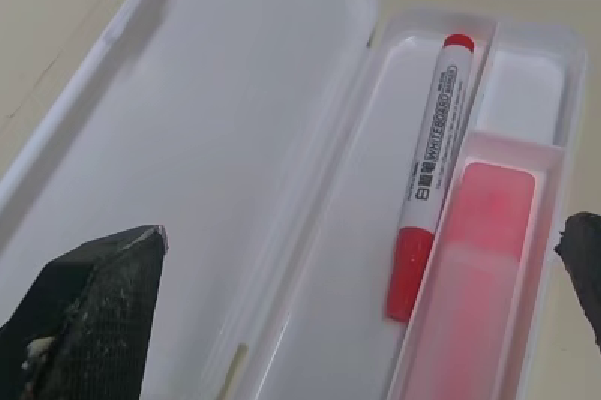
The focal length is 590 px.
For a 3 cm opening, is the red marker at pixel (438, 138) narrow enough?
yes

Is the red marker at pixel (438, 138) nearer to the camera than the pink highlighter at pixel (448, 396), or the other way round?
the pink highlighter

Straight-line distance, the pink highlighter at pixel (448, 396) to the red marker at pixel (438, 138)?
94 mm

